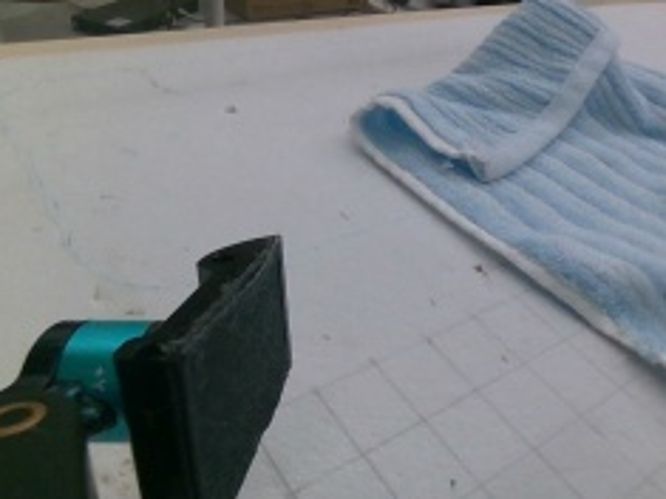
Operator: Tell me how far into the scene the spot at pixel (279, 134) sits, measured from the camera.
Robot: 295 millimeters.
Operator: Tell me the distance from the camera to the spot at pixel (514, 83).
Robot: 308 millimeters.
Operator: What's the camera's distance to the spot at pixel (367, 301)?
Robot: 204 millimeters.
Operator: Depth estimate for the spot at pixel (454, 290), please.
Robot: 210 millimeters.
